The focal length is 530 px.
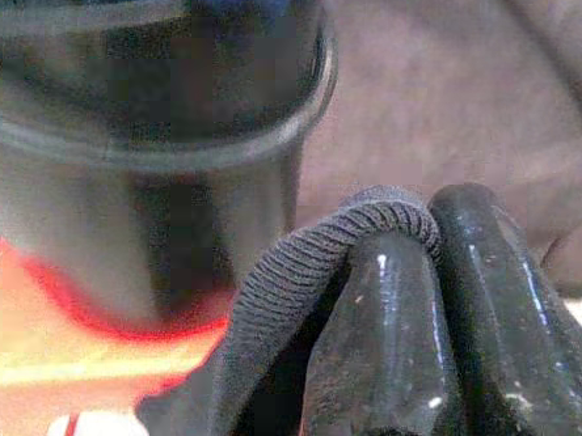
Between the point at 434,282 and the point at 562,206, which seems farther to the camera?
the point at 562,206

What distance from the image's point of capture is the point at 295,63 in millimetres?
259

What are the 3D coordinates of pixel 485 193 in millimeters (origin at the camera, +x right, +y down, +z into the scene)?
(34, -4, 91)

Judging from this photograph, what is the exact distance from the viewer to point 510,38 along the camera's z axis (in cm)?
82.1

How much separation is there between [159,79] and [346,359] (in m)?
0.19

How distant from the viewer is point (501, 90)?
0.73m

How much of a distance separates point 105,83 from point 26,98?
0.108 ft

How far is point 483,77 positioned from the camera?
748 mm

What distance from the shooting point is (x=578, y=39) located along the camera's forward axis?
738mm

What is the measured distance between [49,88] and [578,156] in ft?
2.24

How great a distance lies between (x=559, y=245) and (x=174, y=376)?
681 millimetres

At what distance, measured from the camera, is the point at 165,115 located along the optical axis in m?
0.24

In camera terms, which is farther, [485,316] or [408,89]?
[408,89]

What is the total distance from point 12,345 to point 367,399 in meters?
0.47

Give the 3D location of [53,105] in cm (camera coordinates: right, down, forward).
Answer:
(-9.7, -4.6, 22.8)

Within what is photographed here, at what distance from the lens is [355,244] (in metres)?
0.08

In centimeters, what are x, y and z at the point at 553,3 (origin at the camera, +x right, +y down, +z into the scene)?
(41.4, -33.9, 81.4)

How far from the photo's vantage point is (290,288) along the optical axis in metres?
0.09

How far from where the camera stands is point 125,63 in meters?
0.21

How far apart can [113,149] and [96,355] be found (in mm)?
253

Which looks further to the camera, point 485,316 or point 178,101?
point 178,101

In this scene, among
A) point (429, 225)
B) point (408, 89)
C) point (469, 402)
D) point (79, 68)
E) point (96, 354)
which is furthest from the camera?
point (408, 89)

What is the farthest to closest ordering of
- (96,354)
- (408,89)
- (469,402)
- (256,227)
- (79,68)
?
(408,89), (96,354), (256,227), (79,68), (469,402)
